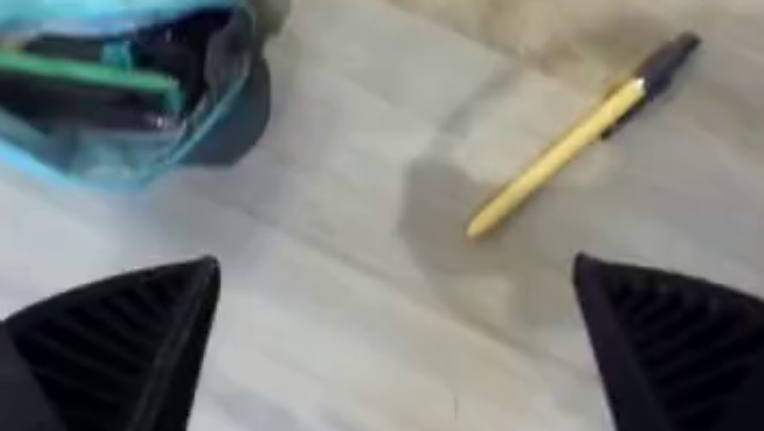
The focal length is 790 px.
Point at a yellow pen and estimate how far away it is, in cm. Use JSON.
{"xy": [576, 137], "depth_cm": 39.5}
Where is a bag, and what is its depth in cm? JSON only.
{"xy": [40, 50], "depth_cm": 41.7}
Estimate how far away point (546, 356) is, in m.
0.425
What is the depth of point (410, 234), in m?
0.427
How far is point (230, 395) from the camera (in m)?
0.463
